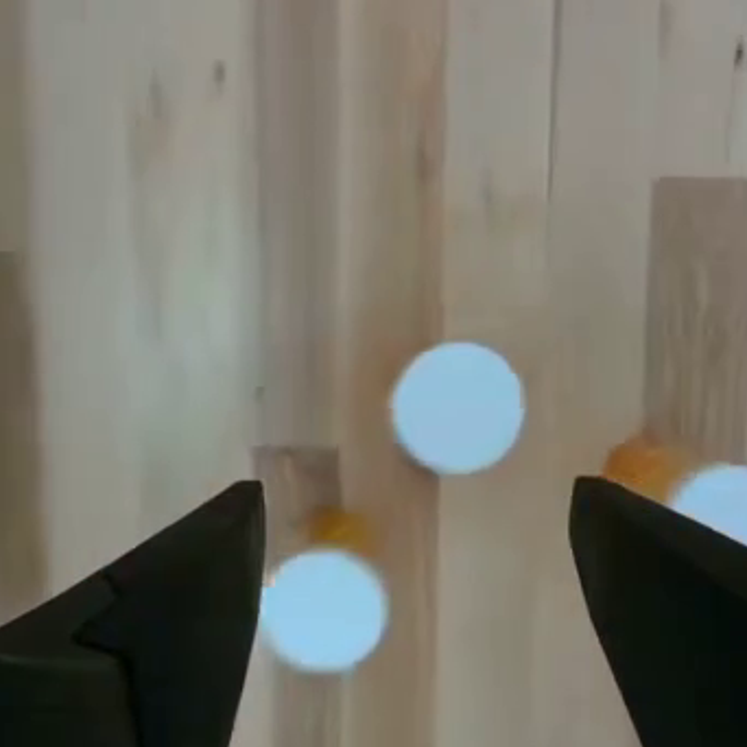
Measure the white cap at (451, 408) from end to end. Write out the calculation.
Actual size: about 4.4 cm
Opposite edges: (392, 408), (523, 408)
Size in the image = 523 - 392 = 131 px
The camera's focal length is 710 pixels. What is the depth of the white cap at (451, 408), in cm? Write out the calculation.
Distance = focal length * actual size / size in the image = 710 * 4.4 / 131 = 23.8 cm
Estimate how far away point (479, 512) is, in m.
0.308
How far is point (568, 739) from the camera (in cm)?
31.9
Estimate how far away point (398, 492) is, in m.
0.308
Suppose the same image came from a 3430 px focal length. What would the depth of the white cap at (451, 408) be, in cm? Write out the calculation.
Distance = focal length * actual size / size in the image = 3430 * 4.4 / 131 = 115.2 cm
